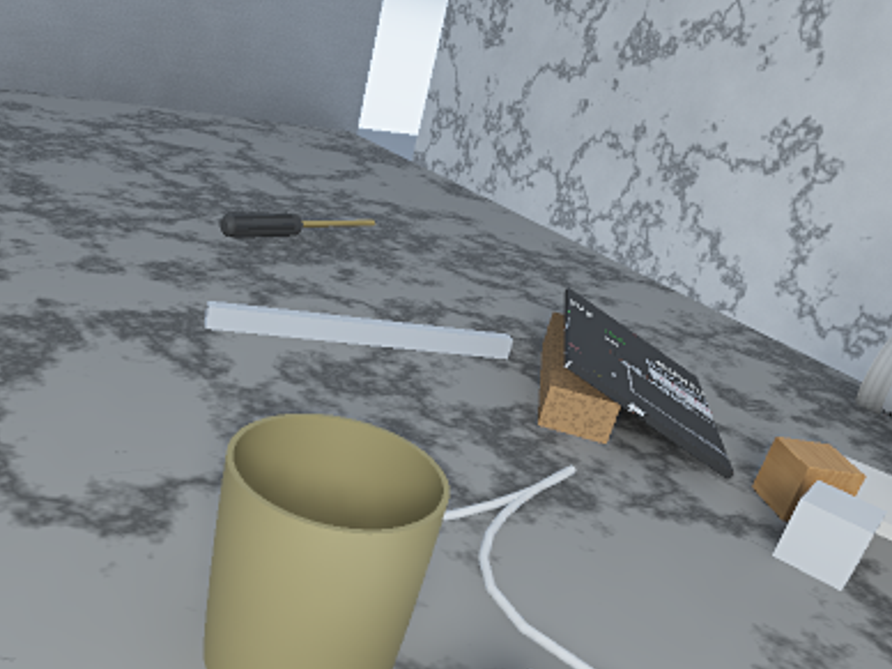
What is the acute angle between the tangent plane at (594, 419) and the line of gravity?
around 0°
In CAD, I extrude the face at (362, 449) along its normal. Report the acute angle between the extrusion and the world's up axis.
around 90°
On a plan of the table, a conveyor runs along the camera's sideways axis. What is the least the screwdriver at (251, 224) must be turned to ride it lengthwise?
around 47°
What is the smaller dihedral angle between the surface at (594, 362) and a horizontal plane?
around 20°
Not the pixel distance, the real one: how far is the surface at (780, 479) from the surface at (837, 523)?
around 5.5cm
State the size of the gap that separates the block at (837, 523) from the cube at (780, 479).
around 1.0cm
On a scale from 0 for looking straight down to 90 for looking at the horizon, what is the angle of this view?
around 71°
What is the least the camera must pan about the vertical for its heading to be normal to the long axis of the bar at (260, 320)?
around 19°
